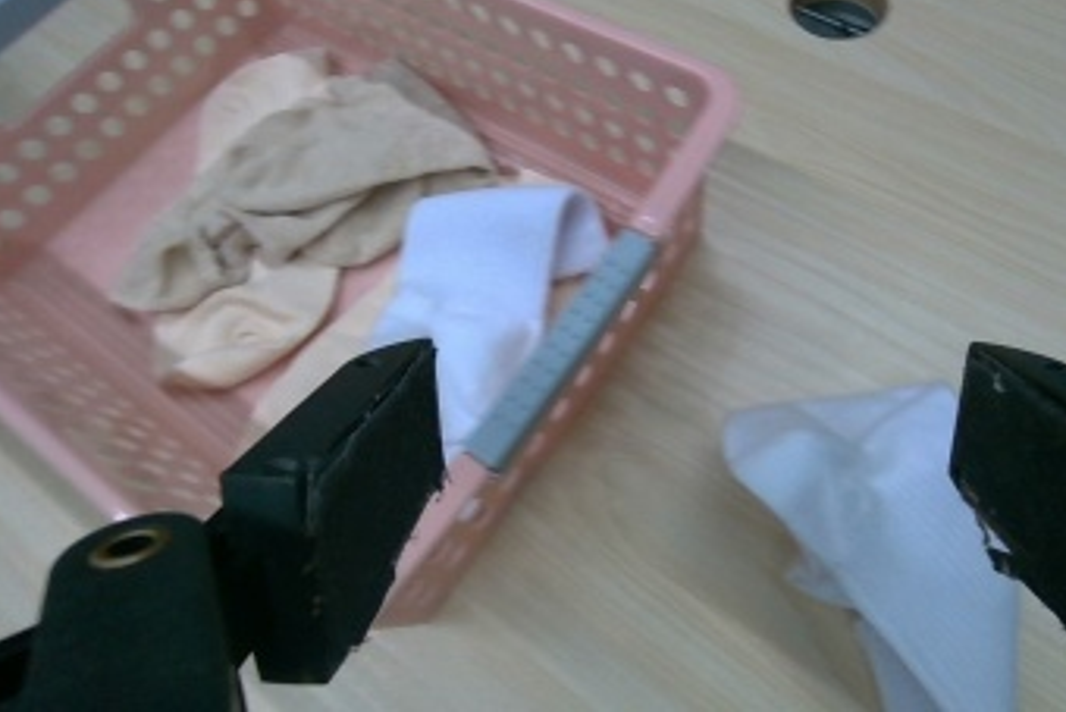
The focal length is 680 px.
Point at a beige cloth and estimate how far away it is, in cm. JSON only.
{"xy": [308, 180], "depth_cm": 29.3}
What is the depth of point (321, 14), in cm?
34.3
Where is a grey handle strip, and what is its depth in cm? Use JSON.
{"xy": [559, 374], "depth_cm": 18.6}
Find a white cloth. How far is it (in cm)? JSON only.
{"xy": [895, 531], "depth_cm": 20.9}
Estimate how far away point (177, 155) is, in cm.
34.0
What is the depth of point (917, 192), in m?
0.294
